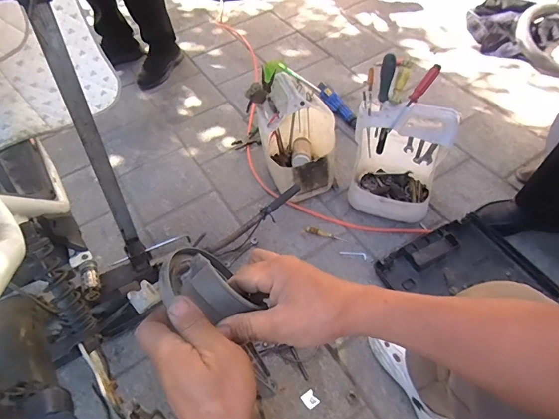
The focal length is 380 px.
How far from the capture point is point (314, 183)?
1083 mm

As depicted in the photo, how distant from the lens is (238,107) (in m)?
1.443

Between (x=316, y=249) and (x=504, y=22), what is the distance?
1625mm

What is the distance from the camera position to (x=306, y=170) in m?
1.041

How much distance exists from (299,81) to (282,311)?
2.749 feet

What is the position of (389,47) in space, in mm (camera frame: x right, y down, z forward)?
(498, -734, 1698)

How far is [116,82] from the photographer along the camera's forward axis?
1.173 m

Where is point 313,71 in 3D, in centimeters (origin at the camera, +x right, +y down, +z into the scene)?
(14.2, -57.5, 156.4)

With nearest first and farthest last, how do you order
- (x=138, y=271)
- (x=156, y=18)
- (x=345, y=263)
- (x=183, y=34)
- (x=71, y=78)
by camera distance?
(x=71, y=78) < (x=138, y=271) < (x=345, y=263) < (x=156, y=18) < (x=183, y=34)

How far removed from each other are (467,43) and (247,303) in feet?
6.370

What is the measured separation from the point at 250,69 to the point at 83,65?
684 mm

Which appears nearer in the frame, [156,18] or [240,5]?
[156,18]

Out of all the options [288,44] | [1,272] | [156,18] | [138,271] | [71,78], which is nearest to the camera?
[1,272]

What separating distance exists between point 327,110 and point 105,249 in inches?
29.58

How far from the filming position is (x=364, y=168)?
120.5 centimetres

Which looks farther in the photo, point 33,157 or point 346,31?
point 346,31

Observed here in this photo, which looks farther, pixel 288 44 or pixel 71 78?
pixel 288 44

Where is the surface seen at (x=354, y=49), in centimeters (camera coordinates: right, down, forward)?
(34.4, -73.2, 171.3)

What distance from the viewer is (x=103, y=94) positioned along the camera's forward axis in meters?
1.148

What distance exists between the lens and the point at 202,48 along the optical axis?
71.07 inches

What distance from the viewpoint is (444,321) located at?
1.055 feet

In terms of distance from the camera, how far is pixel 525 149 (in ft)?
4.300

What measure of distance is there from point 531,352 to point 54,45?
0.636 m
